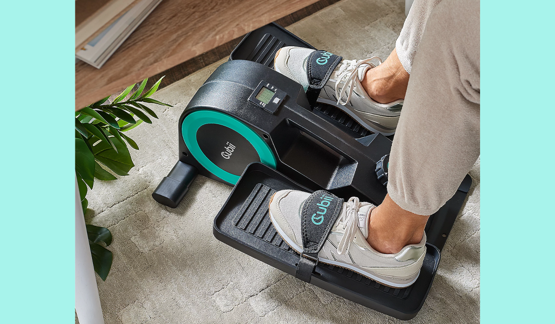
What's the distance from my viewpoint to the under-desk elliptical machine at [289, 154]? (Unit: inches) Looks like 39.4 inches.
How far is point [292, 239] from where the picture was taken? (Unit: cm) It's 94.4 centimeters away.
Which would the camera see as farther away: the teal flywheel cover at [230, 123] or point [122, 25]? I'd go with the teal flywheel cover at [230, 123].
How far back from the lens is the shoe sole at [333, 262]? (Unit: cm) Around 93.5 centimeters.
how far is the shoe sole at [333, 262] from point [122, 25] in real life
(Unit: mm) It comes to 522 millimeters.
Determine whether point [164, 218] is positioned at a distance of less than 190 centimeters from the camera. Yes
